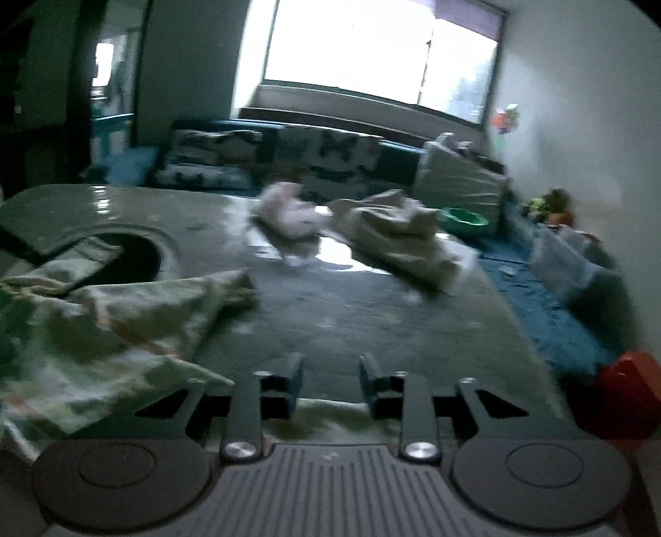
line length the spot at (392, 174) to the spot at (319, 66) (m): 1.32
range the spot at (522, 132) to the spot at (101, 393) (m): 2.56
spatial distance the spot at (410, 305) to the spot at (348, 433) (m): 0.21
